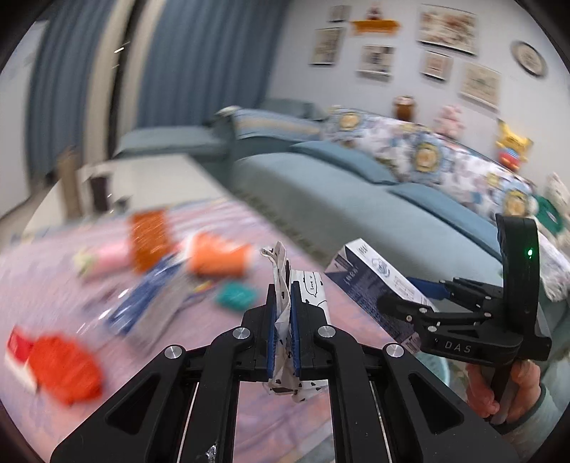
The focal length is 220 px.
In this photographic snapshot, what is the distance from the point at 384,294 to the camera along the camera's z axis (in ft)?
0.597

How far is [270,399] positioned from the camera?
7.67 inches

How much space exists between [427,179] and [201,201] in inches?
41.76

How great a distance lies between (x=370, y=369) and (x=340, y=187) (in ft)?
2.866

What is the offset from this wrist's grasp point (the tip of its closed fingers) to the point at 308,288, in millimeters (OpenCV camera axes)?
(15, -1, 9)

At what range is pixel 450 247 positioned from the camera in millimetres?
593

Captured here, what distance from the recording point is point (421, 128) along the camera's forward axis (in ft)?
3.215

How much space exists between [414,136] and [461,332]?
126.2 centimetres

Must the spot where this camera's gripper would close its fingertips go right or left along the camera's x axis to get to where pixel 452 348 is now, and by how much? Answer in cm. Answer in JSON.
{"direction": "right", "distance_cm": 11.2}

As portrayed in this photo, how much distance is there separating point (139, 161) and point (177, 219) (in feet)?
2.225

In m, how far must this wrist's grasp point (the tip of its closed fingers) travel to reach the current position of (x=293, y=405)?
0.166

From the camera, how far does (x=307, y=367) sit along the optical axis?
62 millimetres

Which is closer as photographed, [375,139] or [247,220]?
[247,220]

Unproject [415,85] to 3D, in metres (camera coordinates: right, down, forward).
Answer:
(0.921, -1.066, 1.073)

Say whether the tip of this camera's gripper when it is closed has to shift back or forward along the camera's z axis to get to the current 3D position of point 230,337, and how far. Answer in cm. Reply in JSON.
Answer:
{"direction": "back", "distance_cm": 5.9}

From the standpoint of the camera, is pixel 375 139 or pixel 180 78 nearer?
pixel 375 139

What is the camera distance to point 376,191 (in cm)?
90.1

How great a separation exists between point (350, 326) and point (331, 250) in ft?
1.634

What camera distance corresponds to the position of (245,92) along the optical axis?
2087 millimetres

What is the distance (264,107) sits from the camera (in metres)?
2.141

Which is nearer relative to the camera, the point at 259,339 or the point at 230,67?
the point at 259,339

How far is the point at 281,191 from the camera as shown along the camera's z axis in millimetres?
951

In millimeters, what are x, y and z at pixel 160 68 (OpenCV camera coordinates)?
(-1208, -1625, 1395)

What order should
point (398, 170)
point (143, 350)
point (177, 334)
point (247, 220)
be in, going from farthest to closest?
point (398, 170) → point (247, 220) → point (177, 334) → point (143, 350)

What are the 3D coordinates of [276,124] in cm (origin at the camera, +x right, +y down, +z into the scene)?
(-4.9, -69.2, 123.2)

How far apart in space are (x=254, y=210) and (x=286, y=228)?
267 mm

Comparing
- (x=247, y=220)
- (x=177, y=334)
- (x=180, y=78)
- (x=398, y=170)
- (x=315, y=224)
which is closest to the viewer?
(x=177, y=334)
